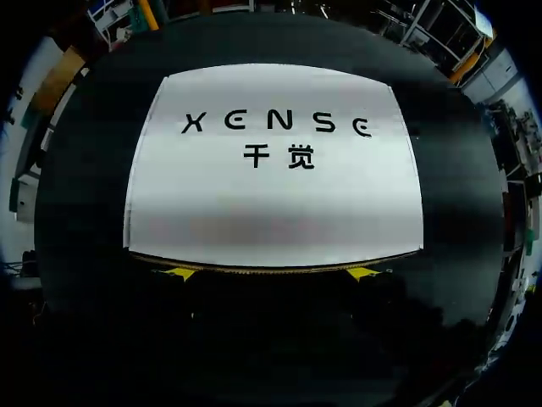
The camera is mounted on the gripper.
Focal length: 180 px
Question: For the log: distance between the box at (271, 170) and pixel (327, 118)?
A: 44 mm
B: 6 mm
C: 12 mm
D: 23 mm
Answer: A

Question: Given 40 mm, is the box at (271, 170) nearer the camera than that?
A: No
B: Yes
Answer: A

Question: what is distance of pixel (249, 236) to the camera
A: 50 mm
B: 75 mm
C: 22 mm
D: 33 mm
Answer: B

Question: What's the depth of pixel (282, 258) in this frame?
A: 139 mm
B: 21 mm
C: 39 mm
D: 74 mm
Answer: D

